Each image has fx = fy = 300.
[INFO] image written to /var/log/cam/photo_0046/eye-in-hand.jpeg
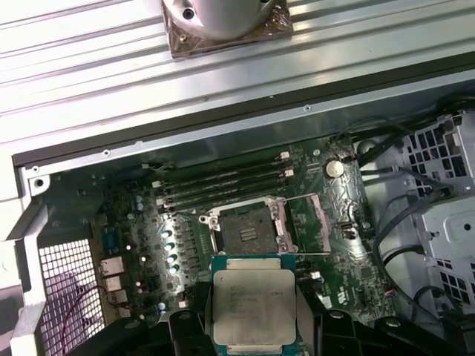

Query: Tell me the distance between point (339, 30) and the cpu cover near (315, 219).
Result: The distance from point (339, 30) to the cpu cover near (315, 219) is 24.7 centimetres.
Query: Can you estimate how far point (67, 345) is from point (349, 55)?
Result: Between point (349, 55) and point (67, 345), the distance is 42.8 centimetres.
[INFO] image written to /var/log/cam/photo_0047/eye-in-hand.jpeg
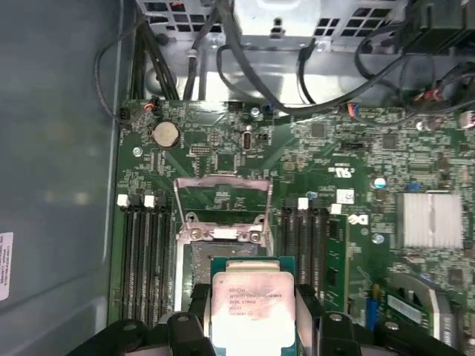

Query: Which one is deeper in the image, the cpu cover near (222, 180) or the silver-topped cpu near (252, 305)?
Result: As for the silver-topped cpu near (252, 305) and the cpu cover near (222, 180), the farther away is the cpu cover.
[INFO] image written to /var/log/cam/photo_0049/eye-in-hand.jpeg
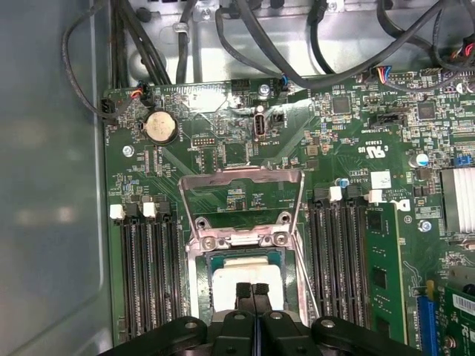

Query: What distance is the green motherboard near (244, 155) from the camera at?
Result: Seen from the camera, the green motherboard near (244, 155) lies at a depth of 19.8 centimetres.
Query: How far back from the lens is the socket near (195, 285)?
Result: In camera coordinates, the socket near (195, 285) has a depth of 19.1 centimetres.
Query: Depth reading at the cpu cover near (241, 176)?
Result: From where the picture was taken, the cpu cover near (241, 176) is about 19.2 centimetres away.
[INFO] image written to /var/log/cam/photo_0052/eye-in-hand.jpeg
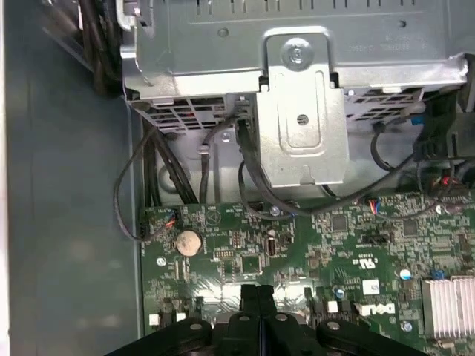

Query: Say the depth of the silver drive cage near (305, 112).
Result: Measured from the camera, the silver drive cage near (305, 112) is 16.0 centimetres away.
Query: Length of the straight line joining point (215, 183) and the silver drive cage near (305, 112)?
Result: The direct distance between point (215, 183) and the silver drive cage near (305, 112) works out to 11.7 centimetres.
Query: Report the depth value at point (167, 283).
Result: From the viewpoint of this photo, point (167, 283) is 23.7 centimetres away.
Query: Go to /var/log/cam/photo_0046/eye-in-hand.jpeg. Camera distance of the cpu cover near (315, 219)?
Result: The distance from the camera to the cpu cover near (315, 219) is 33.8 centimetres.
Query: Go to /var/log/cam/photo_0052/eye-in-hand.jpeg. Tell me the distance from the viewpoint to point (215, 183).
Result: The estimated depth of point (215, 183) from the camera is 25.6 centimetres.
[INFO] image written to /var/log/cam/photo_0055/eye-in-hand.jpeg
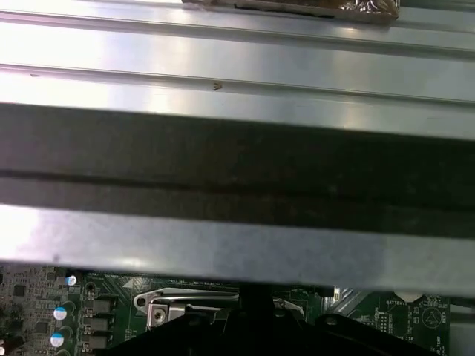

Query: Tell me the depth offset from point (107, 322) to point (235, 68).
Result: Point (235, 68) sits deeper in the scene than point (107, 322), by 4.2 centimetres.
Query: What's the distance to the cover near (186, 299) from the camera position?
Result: Seen from the camera, the cover near (186, 299) lies at a depth of 17.6 centimetres.
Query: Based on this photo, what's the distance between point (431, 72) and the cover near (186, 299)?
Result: Point (431, 72) and the cover near (186, 299) sit about 23.4 centimetres from each other.
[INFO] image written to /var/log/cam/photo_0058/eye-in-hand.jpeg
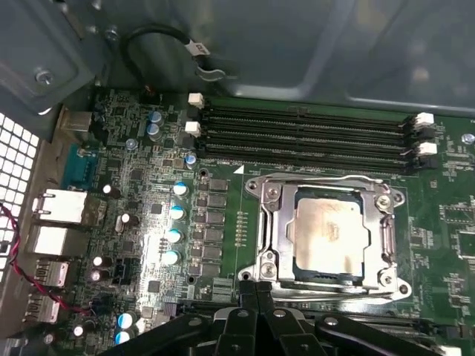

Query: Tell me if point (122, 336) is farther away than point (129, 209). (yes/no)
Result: No.
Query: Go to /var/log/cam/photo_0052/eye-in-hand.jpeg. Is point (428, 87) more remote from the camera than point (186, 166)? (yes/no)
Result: No.
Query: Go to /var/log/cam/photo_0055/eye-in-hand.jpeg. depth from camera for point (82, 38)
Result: In camera coordinates, point (82, 38) has a depth of 20.8 centimetres.
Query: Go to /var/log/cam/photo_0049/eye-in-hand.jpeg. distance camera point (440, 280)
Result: The depth of point (440, 280) is 18.6 centimetres.
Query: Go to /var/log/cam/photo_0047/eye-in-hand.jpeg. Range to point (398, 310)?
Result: In camera coordinates, point (398, 310) has a depth of 18.9 centimetres.
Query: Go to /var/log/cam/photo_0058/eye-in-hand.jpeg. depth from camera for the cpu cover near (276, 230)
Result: The cpu cover near (276, 230) is at a depth of 17.6 centimetres.
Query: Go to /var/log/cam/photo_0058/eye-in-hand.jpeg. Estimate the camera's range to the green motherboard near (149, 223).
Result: The depth of the green motherboard near (149, 223) is 18.1 centimetres.
